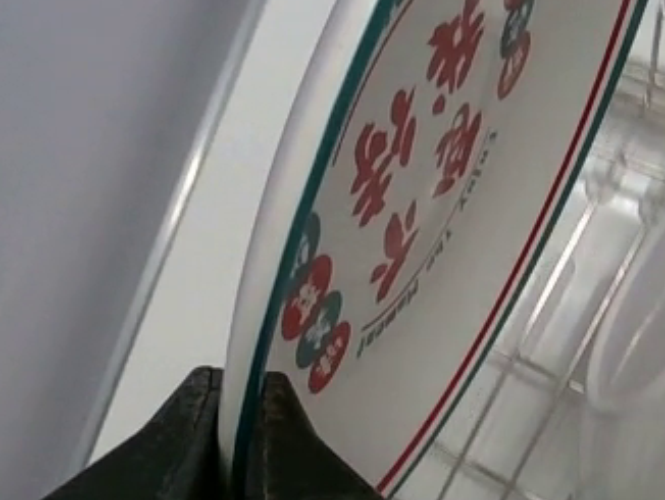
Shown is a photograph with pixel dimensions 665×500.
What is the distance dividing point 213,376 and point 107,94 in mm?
374

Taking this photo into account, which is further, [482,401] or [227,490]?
[482,401]

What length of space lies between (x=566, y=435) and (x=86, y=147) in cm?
31.1

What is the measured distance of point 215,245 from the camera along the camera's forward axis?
498 millimetres

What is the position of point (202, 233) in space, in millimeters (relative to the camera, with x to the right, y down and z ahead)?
(-82, -10, 503)

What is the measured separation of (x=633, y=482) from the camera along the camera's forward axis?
0.227m

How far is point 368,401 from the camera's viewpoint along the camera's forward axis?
0.210 m

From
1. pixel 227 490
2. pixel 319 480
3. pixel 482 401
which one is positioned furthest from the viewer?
pixel 482 401

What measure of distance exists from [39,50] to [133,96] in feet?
0.270

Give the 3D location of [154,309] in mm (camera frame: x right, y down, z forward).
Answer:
(-114, 38, 504)

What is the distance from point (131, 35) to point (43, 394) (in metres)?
0.230

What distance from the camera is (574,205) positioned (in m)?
0.424

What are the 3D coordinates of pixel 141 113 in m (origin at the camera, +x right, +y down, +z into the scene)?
(-0.121, -0.086, 0.505)

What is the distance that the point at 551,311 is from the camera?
1.369 ft

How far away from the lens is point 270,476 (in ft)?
0.296

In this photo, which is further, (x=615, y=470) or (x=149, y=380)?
(x=149, y=380)

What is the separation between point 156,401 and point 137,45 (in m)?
0.218

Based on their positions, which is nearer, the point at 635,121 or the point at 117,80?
the point at 635,121

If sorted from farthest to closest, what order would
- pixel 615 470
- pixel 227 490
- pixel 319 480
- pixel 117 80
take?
pixel 117 80, pixel 615 470, pixel 227 490, pixel 319 480

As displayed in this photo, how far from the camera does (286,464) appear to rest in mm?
94

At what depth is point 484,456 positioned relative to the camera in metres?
0.411

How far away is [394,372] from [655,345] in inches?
3.22

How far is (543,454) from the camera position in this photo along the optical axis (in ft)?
1.320
